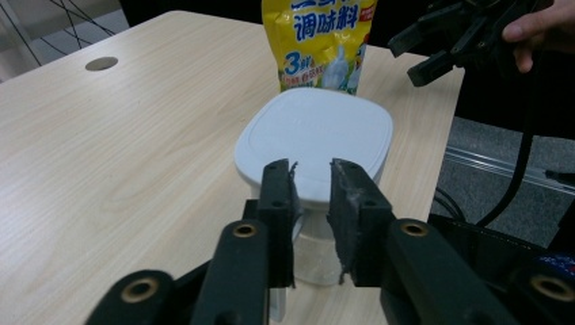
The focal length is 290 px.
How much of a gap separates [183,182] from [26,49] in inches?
61.14

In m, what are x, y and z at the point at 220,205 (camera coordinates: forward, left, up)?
(0.265, 0.059, -0.039)

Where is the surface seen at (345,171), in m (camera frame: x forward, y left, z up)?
(0.102, -0.020, -0.003)

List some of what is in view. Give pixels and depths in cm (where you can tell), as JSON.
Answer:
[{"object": "yellow seasoning pouch", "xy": [323, 42], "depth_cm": 26.8}, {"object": "white square lid", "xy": [315, 136]}]

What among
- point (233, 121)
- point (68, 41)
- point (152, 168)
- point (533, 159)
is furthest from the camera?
point (68, 41)

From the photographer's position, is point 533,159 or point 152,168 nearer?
point 152,168

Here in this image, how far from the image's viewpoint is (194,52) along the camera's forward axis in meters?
0.500

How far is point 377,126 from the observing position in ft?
0.529

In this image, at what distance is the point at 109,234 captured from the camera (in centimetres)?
24.3

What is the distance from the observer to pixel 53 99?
15.49 inches

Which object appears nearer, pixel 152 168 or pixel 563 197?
pixel 152 168

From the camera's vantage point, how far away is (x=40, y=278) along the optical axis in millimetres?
217

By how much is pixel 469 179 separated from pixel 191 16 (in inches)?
40.53

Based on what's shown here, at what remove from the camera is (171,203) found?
0.266 meters

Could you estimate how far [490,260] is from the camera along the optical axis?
1.046ft

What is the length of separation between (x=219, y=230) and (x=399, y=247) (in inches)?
7.93

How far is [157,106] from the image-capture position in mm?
380

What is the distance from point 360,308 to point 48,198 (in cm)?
28.9
